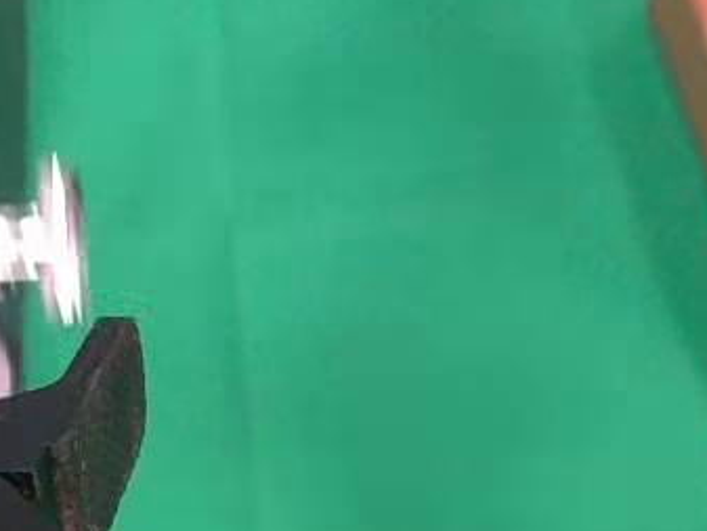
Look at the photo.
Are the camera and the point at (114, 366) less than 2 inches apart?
No
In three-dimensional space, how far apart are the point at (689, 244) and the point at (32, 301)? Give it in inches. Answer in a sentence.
The distance from the point at (689, 244) to the point at (32, 301) is 12.4 inches.
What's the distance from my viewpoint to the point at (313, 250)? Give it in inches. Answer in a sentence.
The point at (313, 250) appears at a camera distance of 17.3 inches.
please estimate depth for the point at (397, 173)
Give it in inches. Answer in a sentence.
The point at (397, 173) is at a depth of 18.0 inches.
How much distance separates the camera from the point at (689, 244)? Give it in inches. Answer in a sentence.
The point at (689, 244) has a depth from the camera of 17.7 inches.
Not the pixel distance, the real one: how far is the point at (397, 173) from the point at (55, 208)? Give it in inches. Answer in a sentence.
The real-world distance between the point at (397, 173) and the point at (55, 208) is approximately 6.5 inches.
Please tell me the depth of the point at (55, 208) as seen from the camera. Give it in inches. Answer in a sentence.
From the lens, the point at (55, 208) is about 17.4 inches away.
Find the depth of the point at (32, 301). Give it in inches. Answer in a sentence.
The distance from the camera to the point at (32, 301) comes out to 16.6 inches.
